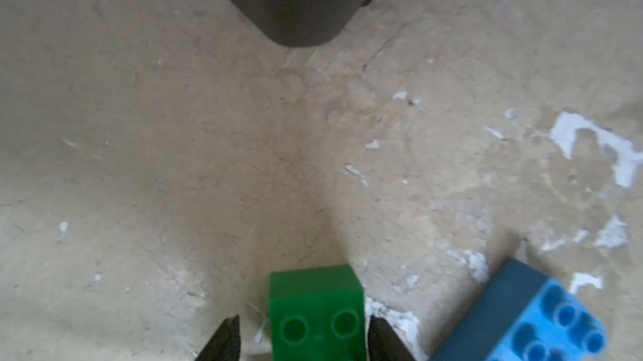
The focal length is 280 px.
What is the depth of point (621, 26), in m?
0.114
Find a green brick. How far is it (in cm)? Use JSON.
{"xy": [317, 329], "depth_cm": 9.0}
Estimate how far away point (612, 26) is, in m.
0.113
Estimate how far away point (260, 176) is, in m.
0.104
